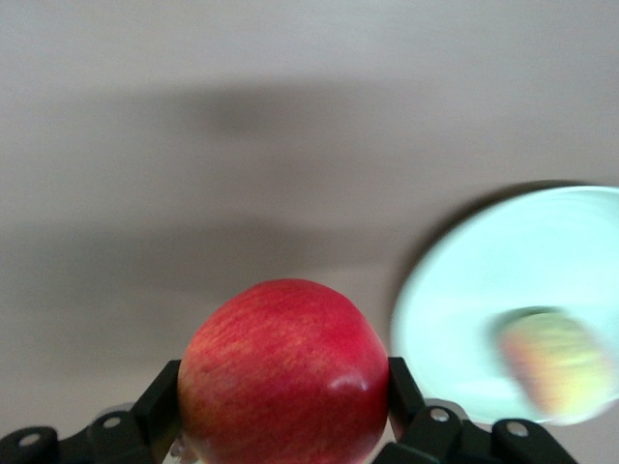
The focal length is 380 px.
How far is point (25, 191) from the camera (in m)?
0.28
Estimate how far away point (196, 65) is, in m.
0.24
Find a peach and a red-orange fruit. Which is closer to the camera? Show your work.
Peach: pixel (555, 373), depth ≈ 26.5 cm
Red-orange fruit: pixel (283, 367), depth ≈ 11.9 cm
Compare the depths: 11.9 < 26.5
Answer: red-orange fruit
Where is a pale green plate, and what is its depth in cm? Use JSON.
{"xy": [483, 290], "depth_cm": 30.1}
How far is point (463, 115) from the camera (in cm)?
24.6
